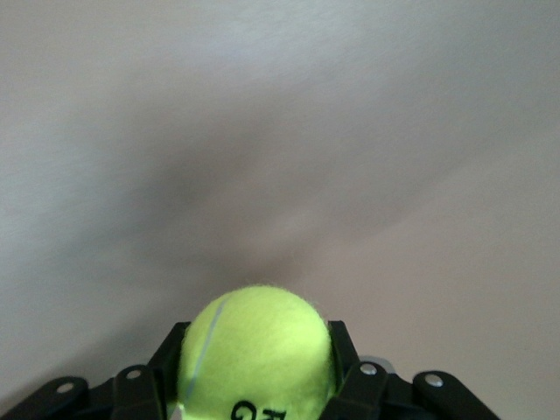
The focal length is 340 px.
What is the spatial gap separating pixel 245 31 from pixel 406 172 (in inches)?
5.51

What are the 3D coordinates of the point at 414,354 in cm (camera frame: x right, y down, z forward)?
(12.1, 13.2, 30.8)

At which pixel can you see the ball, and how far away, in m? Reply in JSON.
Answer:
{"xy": [258, 354], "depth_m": 0.116}

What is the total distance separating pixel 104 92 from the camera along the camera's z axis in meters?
0.198

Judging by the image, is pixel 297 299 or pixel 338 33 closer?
pixel 297 299

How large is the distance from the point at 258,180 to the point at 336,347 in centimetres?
12.8

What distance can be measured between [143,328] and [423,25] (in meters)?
0.288

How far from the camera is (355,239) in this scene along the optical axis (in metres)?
0.253

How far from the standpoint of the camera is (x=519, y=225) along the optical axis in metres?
0.266

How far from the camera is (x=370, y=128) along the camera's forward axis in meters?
0.223

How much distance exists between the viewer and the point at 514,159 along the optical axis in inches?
9.57

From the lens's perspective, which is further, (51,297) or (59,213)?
(51,297)

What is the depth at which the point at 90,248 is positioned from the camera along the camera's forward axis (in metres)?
0.234

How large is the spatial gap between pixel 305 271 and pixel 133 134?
15.3cm

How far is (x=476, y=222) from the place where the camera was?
0.261m

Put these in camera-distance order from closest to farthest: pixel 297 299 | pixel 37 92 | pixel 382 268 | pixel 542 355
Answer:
pixel 297 299 → pixel 37 92 → pixel 382 268 → pixel 542 355

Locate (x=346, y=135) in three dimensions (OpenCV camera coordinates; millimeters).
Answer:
(42, -50, 223)

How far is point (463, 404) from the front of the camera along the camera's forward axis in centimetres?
9.3
